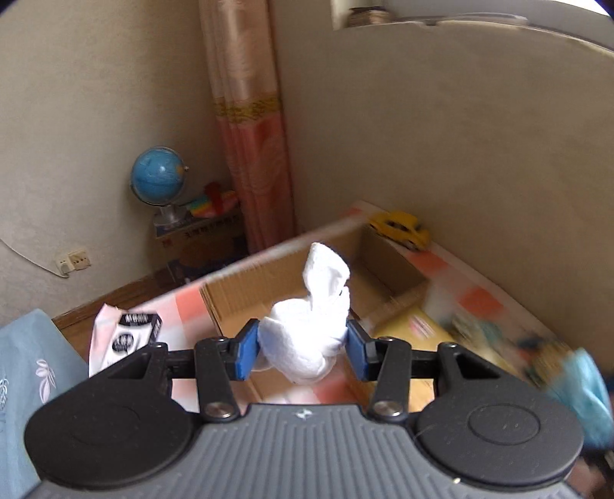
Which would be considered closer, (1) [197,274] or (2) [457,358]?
(2) [457,358]

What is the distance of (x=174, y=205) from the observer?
1.005 m

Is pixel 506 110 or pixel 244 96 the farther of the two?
pixel 244 96

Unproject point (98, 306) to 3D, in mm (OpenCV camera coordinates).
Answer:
(-980, 231, 1092)

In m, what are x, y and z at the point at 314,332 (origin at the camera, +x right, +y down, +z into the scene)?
(0.005, 0.034, 0.128)

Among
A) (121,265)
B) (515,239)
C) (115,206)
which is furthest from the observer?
(121,265)

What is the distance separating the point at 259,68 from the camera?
636 millimetres

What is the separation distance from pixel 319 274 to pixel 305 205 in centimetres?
73.5

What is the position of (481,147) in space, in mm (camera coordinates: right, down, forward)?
(239, -149, 310)

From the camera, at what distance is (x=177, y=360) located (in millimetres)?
91

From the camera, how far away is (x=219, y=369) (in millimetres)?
79

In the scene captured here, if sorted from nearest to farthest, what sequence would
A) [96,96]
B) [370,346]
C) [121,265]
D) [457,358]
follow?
1. [457,358]
2. [370,346]
3. [96,96]
4. [121,265]

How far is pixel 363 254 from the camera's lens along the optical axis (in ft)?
1.308

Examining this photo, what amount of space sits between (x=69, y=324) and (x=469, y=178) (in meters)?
1.613

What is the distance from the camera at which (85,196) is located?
0.869 m

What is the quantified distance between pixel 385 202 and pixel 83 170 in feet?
3.496

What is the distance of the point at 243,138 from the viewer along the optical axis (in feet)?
2.375

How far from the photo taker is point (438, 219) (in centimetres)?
43.4

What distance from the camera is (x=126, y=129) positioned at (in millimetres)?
841

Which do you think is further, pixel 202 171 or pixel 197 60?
pixel 202 171

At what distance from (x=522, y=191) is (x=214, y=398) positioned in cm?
39.0

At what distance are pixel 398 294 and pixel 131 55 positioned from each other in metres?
1.135

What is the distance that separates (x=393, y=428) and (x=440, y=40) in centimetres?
43.8
